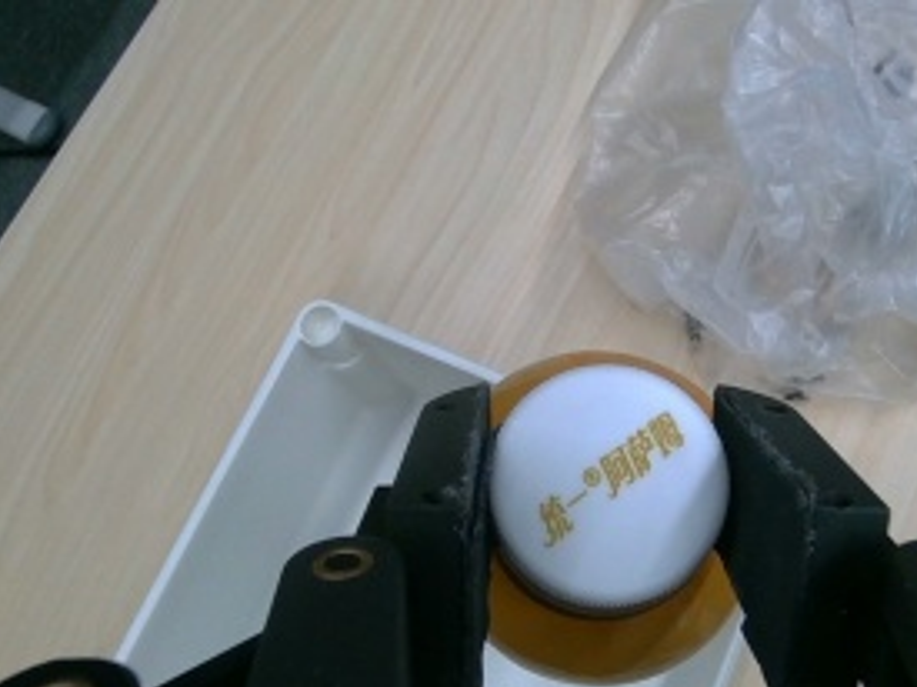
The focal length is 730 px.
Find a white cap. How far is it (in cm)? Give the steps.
Pixel: (605, 458)
Edge pixels: (610, 365), (610, 611)
Apparent size = 611 - 365 = 246 px
Real size ≈ 3.1 cm
Depth = focal length · real size / apparent size = 730 · 3.1 / 246 = 9.2 cm
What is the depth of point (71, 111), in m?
1.283
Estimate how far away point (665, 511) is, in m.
0.089
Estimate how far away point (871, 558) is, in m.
0.074
